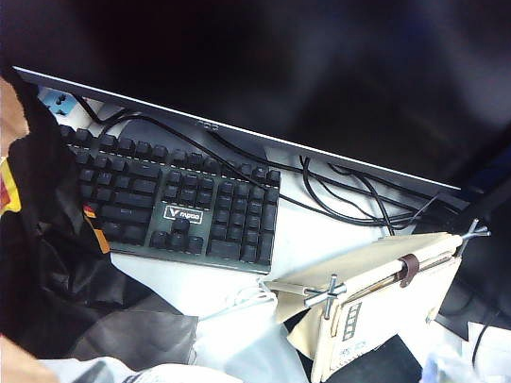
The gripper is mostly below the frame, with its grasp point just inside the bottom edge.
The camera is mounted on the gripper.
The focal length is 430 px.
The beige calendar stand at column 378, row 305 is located 37.9 centimetres from the end effector's fingertips.
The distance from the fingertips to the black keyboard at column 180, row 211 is 43.6 centimetres.
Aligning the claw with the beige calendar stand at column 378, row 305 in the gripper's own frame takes 7.8 centimetres to the right and 25.3 centimetres down.
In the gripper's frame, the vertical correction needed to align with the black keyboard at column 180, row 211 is 19.6 centimetres down.
